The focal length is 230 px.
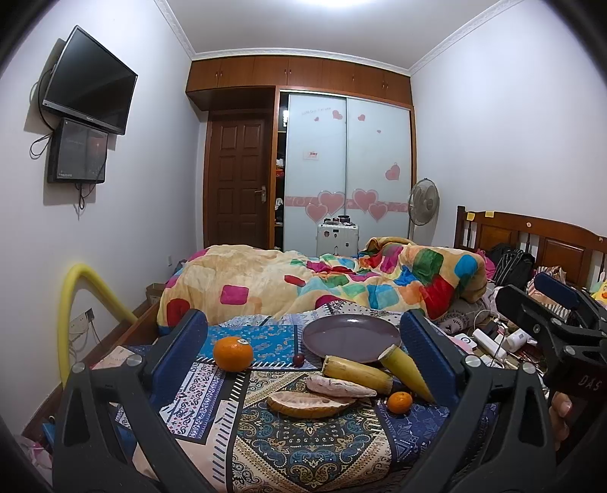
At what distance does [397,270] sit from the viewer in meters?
1.01

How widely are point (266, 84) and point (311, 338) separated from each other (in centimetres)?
242.9

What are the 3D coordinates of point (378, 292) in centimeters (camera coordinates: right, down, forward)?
(26.5, 17.1, 79.3)

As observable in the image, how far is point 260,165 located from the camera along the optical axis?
271.8cm

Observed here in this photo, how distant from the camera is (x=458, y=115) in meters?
1.45

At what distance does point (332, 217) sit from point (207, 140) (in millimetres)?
1886

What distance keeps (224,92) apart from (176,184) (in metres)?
1.13

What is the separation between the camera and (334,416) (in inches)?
9.38

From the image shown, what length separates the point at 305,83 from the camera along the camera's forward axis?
2.01m

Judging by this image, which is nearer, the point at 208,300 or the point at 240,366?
the point at 240,366

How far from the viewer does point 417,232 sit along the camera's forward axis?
7.439 feet

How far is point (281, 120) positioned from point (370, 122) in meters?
0.94

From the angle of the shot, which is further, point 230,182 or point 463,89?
point 230,182

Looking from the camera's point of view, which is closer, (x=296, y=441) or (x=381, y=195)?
(x=296, y=441)

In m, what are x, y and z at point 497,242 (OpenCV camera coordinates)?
(1.307, -0.011, 1.175)

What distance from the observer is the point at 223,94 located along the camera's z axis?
208.0 centimetres

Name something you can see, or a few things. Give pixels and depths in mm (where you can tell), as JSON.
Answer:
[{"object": "small dark red fruit", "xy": [299, 359], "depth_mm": 356}, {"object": "pomelo peel", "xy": [307, 404], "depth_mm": 239}, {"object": "pomelo segment", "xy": [338, 387], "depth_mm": 253}, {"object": "purple plate", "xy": [351, 334], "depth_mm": 448}, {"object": "colourful quilt", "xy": [323, 281]}, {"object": "yellow foam tube", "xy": [64, 310]}]

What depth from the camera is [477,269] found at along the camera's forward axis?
687 mm
